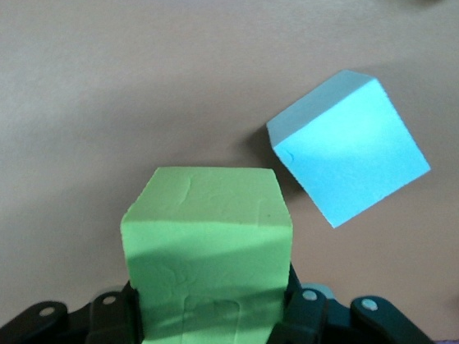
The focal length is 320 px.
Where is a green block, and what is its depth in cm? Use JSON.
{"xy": [208, 230], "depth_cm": 10.6}
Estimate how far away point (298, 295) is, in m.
0.114
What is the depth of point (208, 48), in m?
0.204
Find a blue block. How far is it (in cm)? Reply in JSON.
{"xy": [347, 148], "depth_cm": 16.1}
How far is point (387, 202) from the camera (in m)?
0.232
